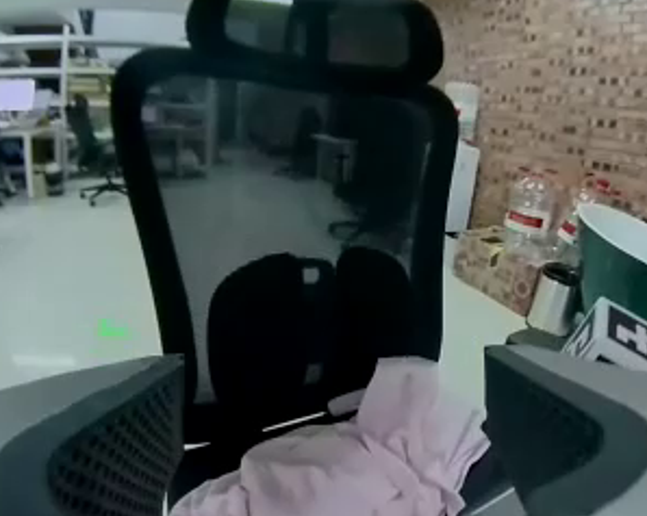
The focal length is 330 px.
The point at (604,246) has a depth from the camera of 38.9 in.
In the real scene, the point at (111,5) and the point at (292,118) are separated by 205.9 in, point to point.
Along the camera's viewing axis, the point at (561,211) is 60.7 in out.
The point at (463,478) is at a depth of 16.5 in.
